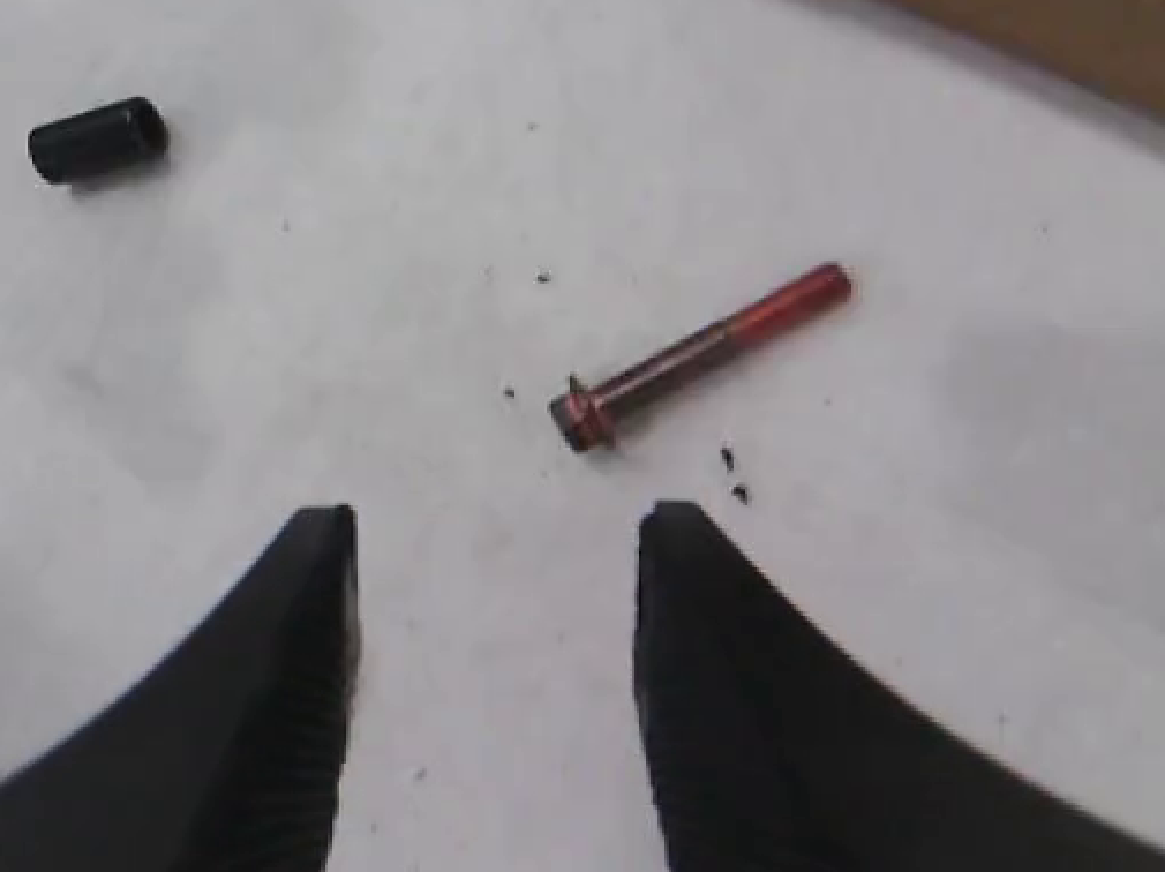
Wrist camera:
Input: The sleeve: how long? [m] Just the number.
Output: 0.038
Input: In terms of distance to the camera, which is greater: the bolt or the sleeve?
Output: sleeve
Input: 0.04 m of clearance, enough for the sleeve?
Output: yes
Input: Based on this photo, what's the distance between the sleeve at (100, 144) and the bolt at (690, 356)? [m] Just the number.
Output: 0.172
